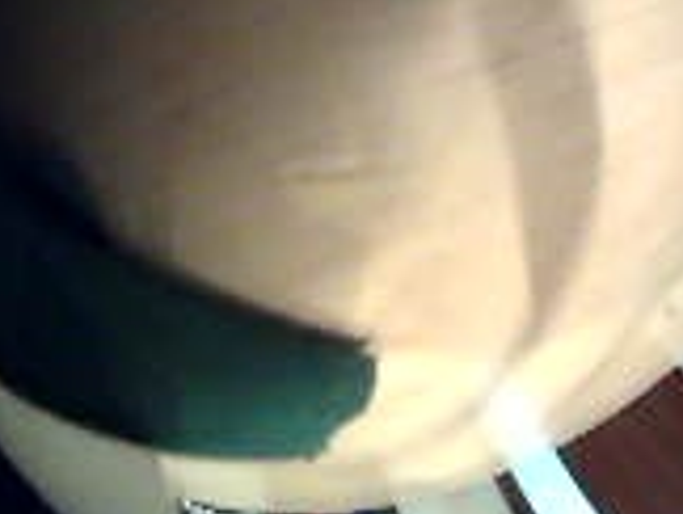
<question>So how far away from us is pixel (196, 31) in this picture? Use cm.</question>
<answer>about 2.9 cm</answer>
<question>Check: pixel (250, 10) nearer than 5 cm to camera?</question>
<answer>yep</answer>
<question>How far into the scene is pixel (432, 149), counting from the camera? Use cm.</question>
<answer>about 3.8 cm</answer>
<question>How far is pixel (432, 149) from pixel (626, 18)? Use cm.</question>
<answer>about 3.7 cm</answer>
